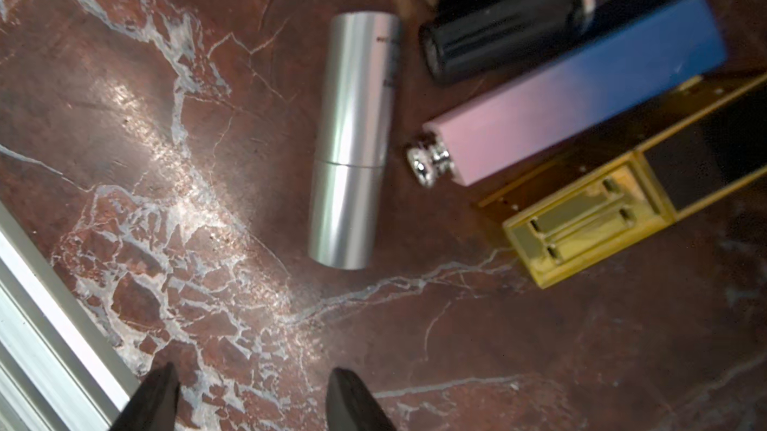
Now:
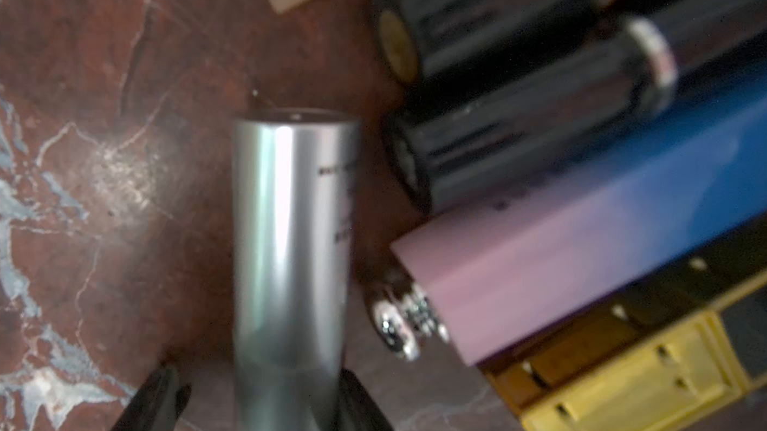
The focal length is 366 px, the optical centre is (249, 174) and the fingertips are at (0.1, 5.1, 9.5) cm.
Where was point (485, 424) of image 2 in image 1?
[493, 284]
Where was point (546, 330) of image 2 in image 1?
[523, 175]
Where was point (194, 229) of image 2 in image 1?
[294, 105]
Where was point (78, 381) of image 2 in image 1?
[204, 210]
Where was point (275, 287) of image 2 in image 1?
[344, 113]
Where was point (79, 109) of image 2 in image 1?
[237, 25]
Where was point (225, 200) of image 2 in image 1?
[316, 83]
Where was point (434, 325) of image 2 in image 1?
[447, 164]
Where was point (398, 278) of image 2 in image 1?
[426, 135]
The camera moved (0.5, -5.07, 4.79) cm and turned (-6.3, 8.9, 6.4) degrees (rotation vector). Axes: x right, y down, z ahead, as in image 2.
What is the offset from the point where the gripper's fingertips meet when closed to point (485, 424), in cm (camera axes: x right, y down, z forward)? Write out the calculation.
In image 1: (493, 284)
Lens distortion: small
Corrected for the turn = (493, 284) rotated by (6.3, -8.9, -6.4) degrees = (421, 212)
Disparity in y = 212 - 424 = -212 px
Pixels from centre = 212 - 174 = 38 px
Depth = (focal length * move down - pixels from centre * move ahead) / disparity = (366 * (-5.07) - 38 * 4.79) / (-212) = (-1855.62 - 182.02) / (-212) = -2037.64 / (-212) = 9.6 cm
Right of the camera: about 6.3 cm
Down from the camera: about 6.1 cm
Offset = (right, down, depth) - fingertips = (6.3, 6.1, 9.6) - (0.1, 5.1, 9.5) = (6.2, 1.0, 0.1) cm
Would closing now pinch that exact spot? no
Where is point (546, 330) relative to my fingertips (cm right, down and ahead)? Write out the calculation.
In image 1: (523, 175)
Lens distortion: small
Corrected for the turn = (523, 175) rotated by (6.3, -8.9, -6.4) degrees = (442, 111)
Disparity in y = 111 - 330 = -219 px
Pixels from centre = 111 - 174 = -63 px
Depth = (focal length * move down - pixels from centre * move ahead) / disparity = (366 * (-5.07) - (-63) * 4.79) / (-219) = (-1855.62 - (-301.77)) / (-219) = -1553.85 / (-219) = 7.1 cm
Right of the camera: about 5.8 cm
Down from the camera: about 2.8 cm
Offset = (right, down, depth) - fingertips = (5.8, 2.8, 7.1) - (0.1, 5.1, 9.5) = (5.7, -2.3, -2.4) cm
Would closing now pinch that exact spot? no
